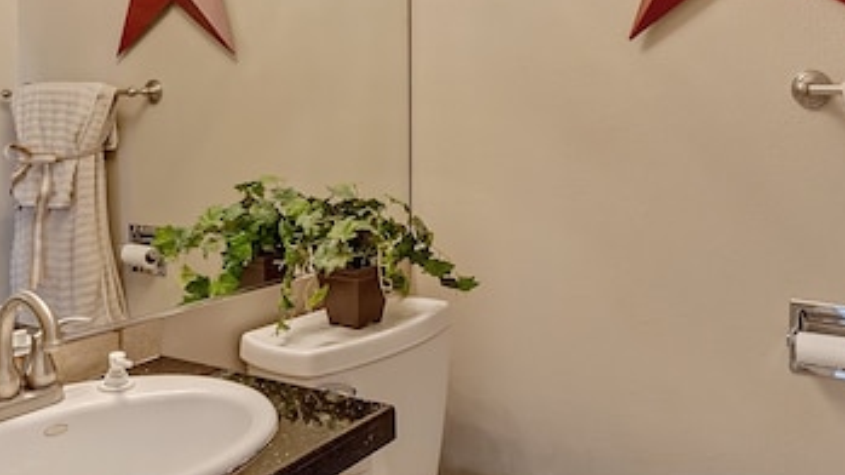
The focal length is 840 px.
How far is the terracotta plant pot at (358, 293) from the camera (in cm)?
166.5
